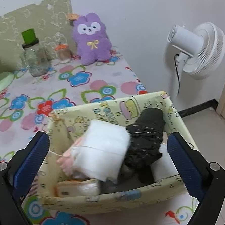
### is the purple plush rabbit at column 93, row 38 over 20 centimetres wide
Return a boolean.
False

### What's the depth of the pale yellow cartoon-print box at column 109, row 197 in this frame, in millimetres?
129 millimetres.

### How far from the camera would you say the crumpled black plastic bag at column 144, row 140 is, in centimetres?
19.5 centimetres.

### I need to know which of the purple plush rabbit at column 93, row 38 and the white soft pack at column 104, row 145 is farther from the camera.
The purple plush rabbit.

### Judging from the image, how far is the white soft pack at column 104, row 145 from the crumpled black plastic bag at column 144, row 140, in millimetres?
55 millimetres.

